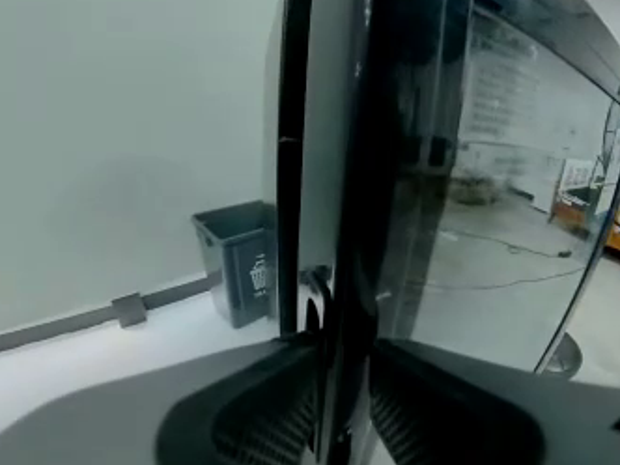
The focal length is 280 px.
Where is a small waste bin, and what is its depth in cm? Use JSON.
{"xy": [236, 266], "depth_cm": 59.6}
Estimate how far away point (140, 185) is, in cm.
54.1
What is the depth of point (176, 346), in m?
0.593
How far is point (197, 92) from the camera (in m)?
0.561
